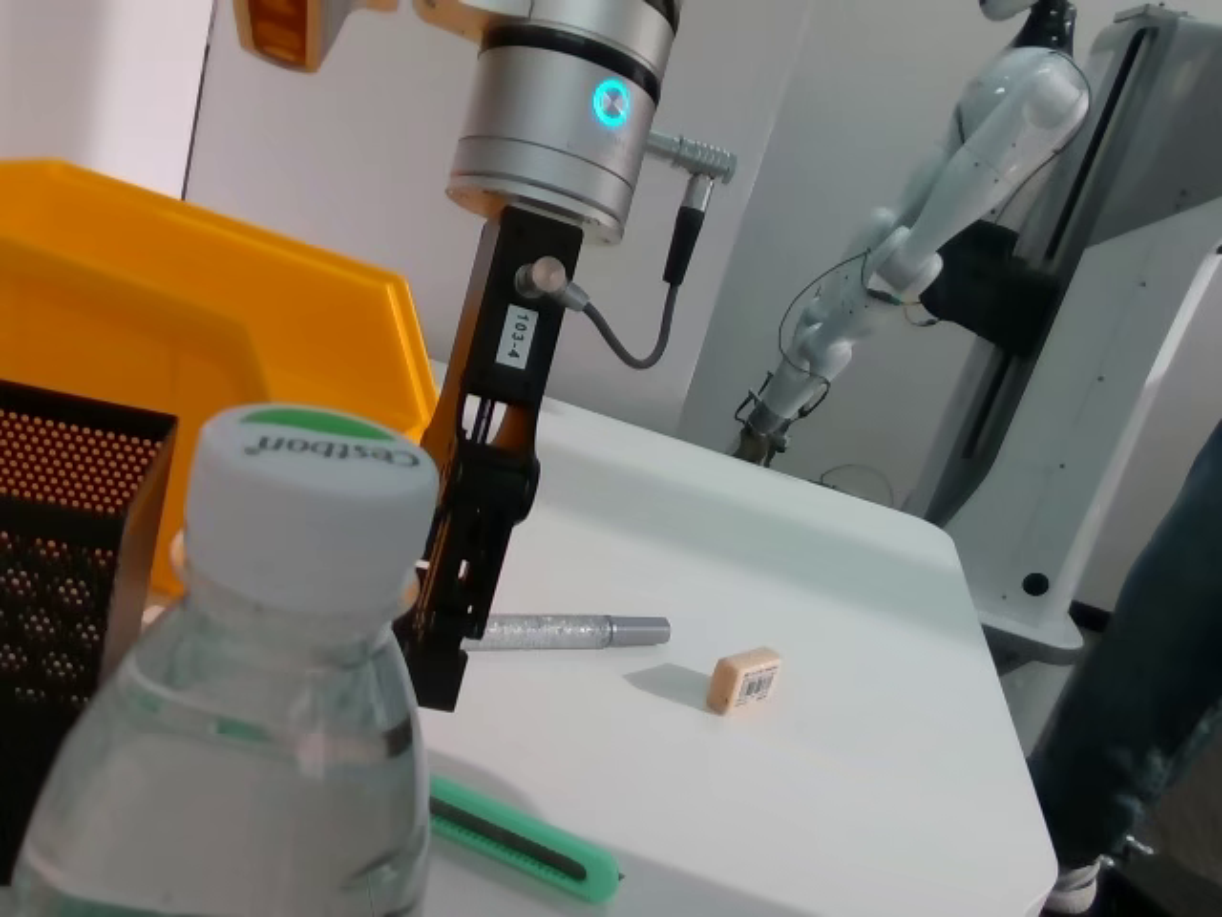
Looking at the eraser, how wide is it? Around 0.032 m, I'd say.
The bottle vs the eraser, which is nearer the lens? The bottle is in front.
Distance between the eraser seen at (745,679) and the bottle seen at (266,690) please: Roughly 0.346 m.
